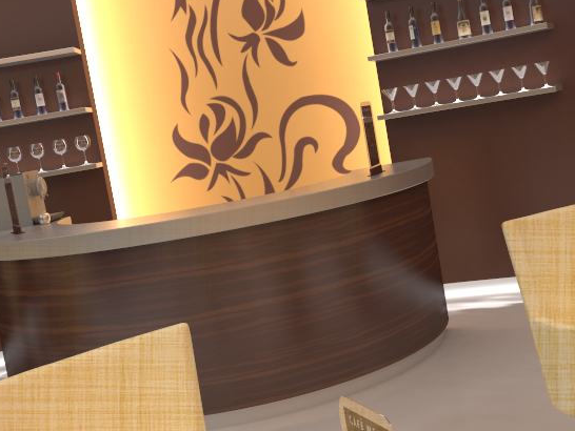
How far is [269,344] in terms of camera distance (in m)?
4.72

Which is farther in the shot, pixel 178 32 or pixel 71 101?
pixel 178 32

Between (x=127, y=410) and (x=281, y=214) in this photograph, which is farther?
(x=281, y=214)

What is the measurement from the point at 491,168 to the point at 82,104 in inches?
122

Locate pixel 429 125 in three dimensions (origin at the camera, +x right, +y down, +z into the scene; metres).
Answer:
(1.03, -0.65, 6.76)

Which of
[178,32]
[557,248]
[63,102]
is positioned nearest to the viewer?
[557,248]

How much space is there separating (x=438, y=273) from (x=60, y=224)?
90.2 inches

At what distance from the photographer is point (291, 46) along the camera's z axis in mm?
7649

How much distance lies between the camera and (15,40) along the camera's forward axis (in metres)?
7.10

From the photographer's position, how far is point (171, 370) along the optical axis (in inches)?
93.3

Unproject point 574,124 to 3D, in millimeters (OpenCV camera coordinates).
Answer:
(1967, -624, 6362)

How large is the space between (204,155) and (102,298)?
10.8 feet

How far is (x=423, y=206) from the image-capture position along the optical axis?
5503mm

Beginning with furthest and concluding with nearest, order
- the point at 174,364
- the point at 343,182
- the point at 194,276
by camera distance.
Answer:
the point at 343,182
the point at 194,276
the point at 174,364

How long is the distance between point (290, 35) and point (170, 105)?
1.17 meters

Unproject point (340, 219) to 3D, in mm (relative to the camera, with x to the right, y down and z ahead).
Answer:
(278, 19, 4863)

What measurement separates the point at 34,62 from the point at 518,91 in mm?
3602

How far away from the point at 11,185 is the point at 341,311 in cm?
205

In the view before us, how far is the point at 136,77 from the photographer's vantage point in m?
7.89

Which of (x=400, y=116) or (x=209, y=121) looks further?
(x=209, y=121)

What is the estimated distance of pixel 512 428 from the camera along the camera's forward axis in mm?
4051

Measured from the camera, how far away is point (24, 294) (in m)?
5.04

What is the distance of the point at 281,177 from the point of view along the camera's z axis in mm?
7802
